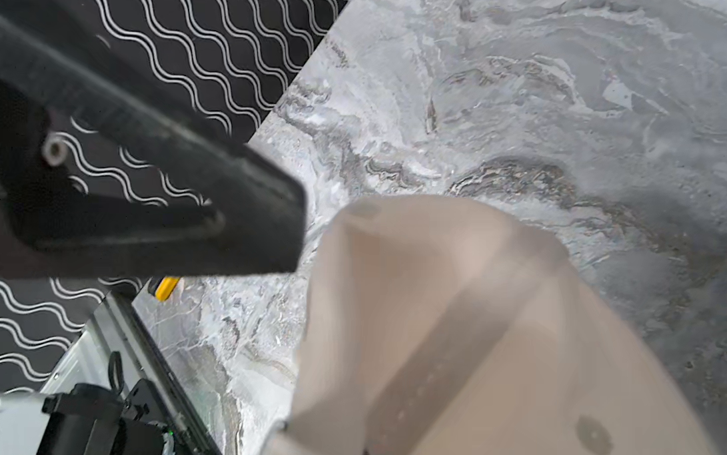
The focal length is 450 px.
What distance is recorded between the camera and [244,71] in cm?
75.8

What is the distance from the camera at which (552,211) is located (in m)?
0.413

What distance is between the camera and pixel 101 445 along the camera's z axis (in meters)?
0.403

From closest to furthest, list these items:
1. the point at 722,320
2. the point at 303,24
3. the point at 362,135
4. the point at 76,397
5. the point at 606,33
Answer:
1. the point at 722,320
2. the point at 76,397
3. the point at 606,33
4. the point at 362,135
5. the point at 303,24

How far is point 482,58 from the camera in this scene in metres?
0.550

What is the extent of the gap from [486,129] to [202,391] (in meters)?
0.430

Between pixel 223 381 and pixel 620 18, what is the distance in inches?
22.40

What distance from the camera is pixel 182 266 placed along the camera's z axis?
0.294 feet

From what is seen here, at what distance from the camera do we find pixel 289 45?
31.77 inches

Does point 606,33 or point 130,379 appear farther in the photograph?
point 130,379

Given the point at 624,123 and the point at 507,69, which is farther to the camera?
the point at 507,69

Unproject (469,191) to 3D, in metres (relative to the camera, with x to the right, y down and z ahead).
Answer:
(0.107, -0.036, 0.465)

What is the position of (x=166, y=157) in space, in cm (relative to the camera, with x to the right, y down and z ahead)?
(-3.2, -1.1, 7.2)

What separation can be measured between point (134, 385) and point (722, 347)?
606 mm

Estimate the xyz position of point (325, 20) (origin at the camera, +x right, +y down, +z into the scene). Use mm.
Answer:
(-75, -369, 844)

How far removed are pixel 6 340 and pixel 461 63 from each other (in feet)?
2.435

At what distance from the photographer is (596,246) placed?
38.0 centimetres

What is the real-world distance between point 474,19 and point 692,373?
45.1cm

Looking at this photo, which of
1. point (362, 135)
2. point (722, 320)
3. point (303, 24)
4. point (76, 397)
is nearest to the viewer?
point (722, 320)

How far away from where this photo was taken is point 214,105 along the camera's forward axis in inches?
29.16

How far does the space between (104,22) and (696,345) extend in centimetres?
72.8

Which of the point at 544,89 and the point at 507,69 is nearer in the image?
the point at 544,89

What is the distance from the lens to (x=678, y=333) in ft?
1.066
